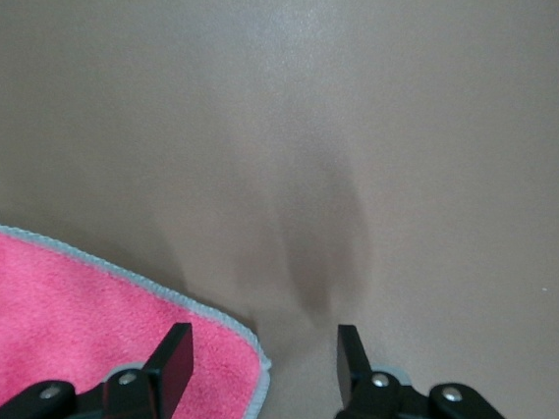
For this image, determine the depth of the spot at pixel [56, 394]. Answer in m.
0.106 m

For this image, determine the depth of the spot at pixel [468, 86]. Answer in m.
0.168 m

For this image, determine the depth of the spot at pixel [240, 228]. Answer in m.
0.168 m

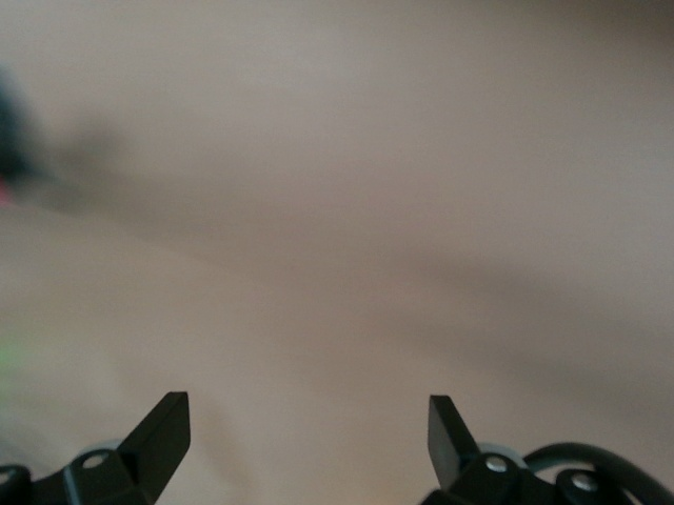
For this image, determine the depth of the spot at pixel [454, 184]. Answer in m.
0.543 m

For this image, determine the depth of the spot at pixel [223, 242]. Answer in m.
0.630 m

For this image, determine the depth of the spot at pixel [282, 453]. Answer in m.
0.699 m

